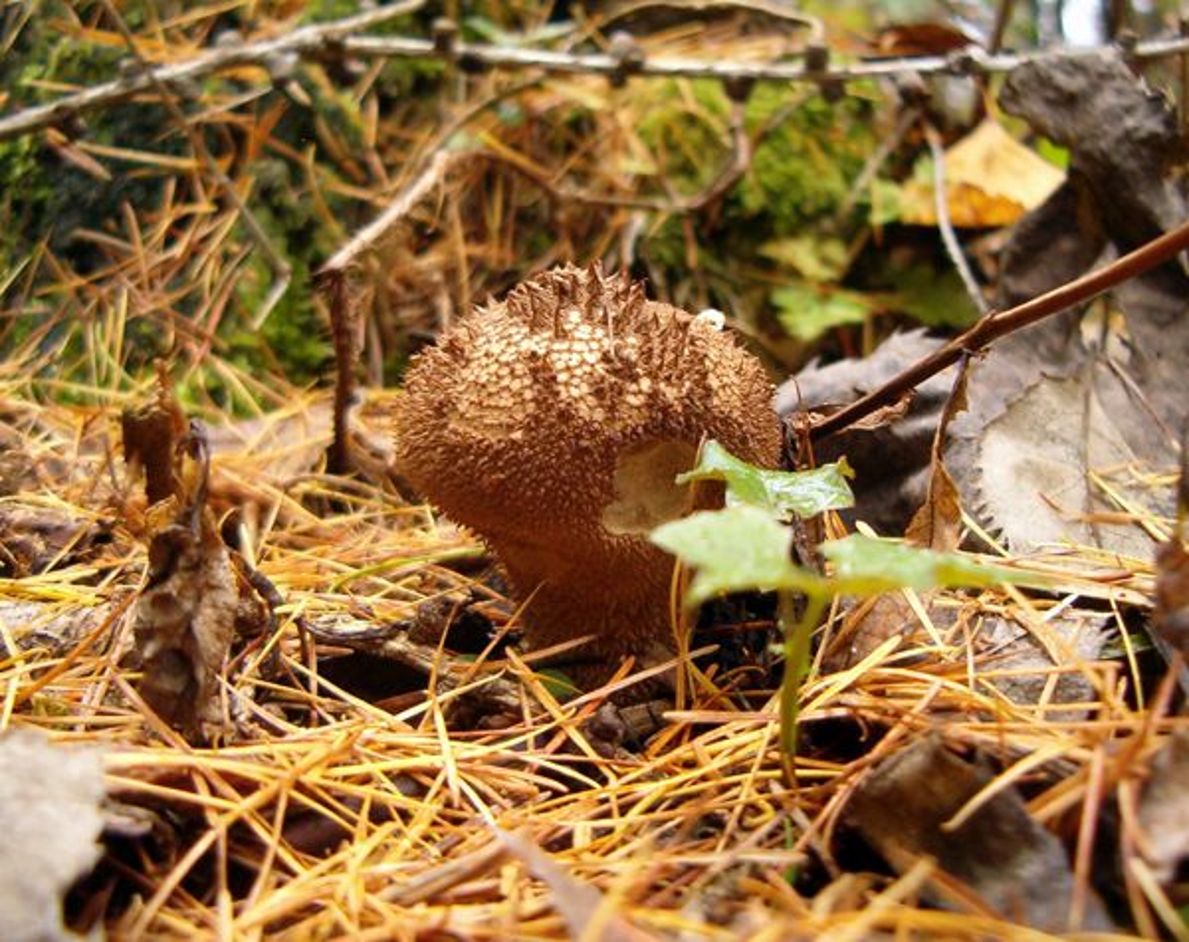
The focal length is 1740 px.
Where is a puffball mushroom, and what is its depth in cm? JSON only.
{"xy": [579, 449], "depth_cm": 21.7}
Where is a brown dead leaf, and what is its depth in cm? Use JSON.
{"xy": [185, 576], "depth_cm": 20.8}
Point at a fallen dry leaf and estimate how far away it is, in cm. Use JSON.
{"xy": [972, 845], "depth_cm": 17.8}
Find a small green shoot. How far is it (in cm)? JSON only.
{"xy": [771, 566], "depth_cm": 17.5}
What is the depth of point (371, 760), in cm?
21.2
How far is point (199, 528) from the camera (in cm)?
21.0
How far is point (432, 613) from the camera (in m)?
0.246
